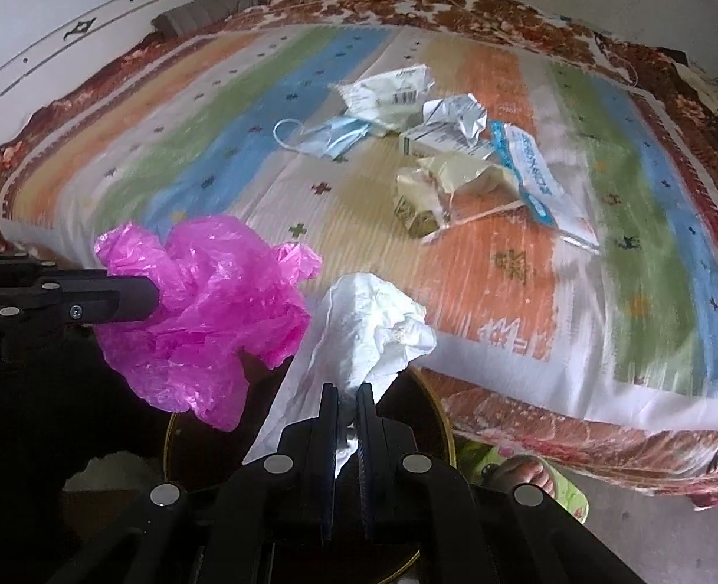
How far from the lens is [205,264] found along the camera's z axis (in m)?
0.137

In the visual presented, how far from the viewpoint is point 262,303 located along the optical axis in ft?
0.496

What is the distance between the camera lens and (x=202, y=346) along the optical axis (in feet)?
0.437

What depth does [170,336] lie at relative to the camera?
131 mm

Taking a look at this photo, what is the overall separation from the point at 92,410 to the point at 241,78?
607 millimetres

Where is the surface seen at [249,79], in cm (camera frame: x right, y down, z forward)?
(-20.0, -40.1, 57.5)

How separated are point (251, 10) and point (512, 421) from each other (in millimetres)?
1404

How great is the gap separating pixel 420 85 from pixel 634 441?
462mm

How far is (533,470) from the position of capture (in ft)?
1.403

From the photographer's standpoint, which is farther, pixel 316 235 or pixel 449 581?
pixel 316 235

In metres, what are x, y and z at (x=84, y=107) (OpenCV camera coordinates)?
(-0.687, -0.481, 0.635)

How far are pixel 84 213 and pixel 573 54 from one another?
1166mm

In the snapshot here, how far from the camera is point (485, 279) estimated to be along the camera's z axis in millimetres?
290

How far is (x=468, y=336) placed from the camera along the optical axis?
0.927 feet

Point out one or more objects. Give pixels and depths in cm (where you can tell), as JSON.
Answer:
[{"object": "white wall", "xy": [23, 5]}, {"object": "crumpled white tissue", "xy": [370, 323], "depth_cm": 12.1}, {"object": "green sandal", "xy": [574, 501], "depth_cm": 42.2}]

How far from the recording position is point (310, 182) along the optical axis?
359mm

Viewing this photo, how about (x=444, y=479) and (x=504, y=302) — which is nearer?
(x=444, y=479)

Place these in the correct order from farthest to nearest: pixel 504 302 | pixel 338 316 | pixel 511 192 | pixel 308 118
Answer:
pixel 308 118 → pixel 511 192 → pixel 504 302 → pixel 338 316
